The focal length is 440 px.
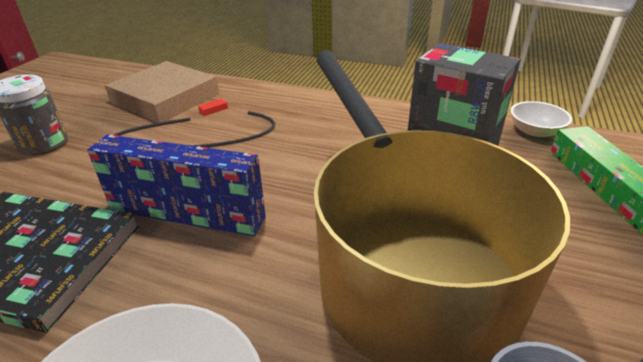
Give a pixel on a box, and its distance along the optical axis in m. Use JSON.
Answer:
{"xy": [181, 183], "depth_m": 0.465}

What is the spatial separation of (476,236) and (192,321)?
0.301 m

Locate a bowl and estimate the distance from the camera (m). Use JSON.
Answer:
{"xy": [540, 118], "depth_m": 0.674}

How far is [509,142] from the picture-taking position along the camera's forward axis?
0.634m

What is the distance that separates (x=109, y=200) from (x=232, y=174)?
179 mm

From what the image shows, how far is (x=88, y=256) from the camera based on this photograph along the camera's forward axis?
438mm

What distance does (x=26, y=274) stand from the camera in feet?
1.379

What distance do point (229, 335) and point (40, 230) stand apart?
264 mm

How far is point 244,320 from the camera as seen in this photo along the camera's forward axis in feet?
1.301

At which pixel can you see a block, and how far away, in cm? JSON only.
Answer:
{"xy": [212, 107], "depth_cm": 71.8}

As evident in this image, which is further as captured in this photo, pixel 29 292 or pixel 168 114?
pixel 168 114

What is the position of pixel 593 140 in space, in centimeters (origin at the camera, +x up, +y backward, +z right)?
(5.2, -56.4, 35.1)

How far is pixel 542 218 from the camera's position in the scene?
0.377 m

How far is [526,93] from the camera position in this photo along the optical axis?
2.142 meters

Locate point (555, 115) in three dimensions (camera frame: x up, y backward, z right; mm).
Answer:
(98, -661, 355)

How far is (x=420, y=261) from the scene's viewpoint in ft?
1.463

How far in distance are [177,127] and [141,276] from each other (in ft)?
1.013

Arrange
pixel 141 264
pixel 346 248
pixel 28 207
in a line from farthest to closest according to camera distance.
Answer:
pixel 28 207 → pixel 141 264 → pixel 346 248

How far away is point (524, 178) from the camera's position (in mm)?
394

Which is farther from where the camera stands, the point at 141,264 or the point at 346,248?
the point at 141,264
